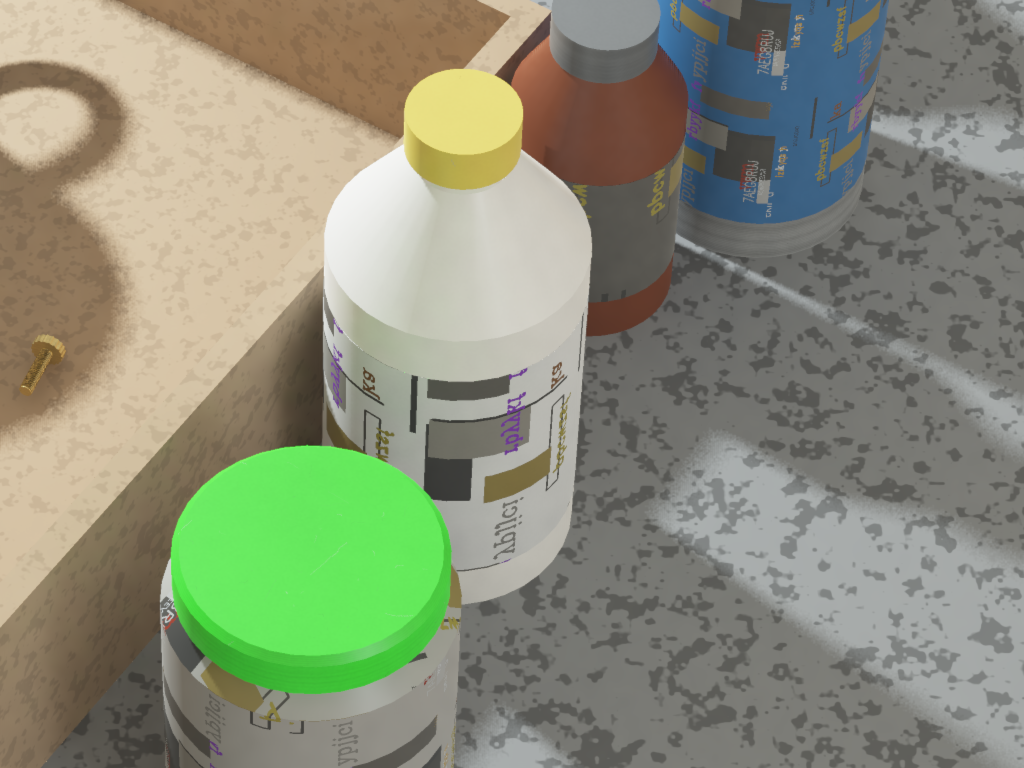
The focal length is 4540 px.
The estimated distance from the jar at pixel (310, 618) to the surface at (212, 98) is 0.30 m.
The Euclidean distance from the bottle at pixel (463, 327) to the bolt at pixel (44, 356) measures 0.17 m.
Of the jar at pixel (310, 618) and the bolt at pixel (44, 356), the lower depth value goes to the jar.
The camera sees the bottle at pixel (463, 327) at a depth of 1.16 m.
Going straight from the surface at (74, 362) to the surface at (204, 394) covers 0.11 m.
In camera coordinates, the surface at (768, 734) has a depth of 1.22 m.
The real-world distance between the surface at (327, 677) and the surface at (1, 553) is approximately 0.18 m.
